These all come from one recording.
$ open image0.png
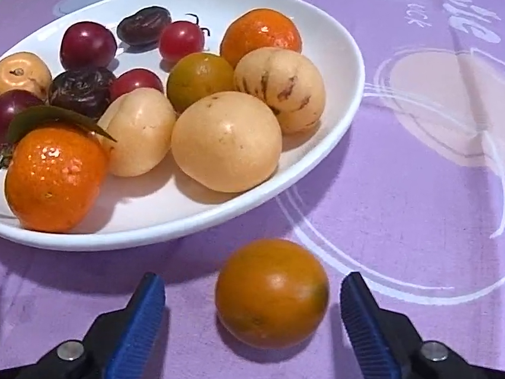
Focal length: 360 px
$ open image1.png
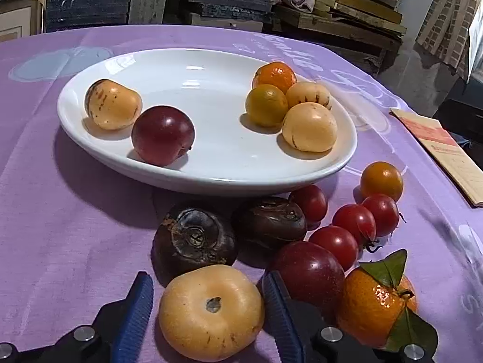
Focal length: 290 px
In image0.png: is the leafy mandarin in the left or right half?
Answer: left
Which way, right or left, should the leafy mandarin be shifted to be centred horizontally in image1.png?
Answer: left
